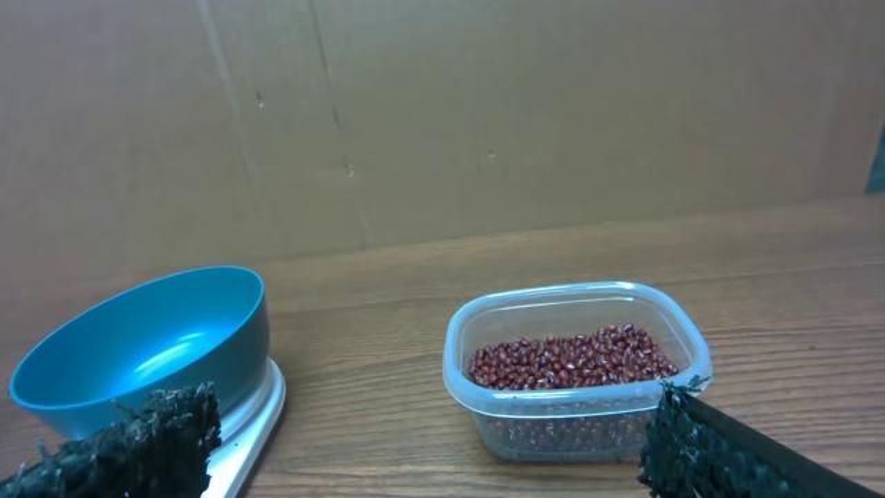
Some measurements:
Operator: In a list sorted by decreasing x-coordinate, would an object exactly at the image centre come before or after the scale at (x=250, y=421)? Return JSON.
Robot: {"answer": "before"}
Operator: To tow the bowl at (x=176, y=334) closer to the centre of the photo, which side of it should the rope be tied to, left or right? Return JSON.
Robot: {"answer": "right"}
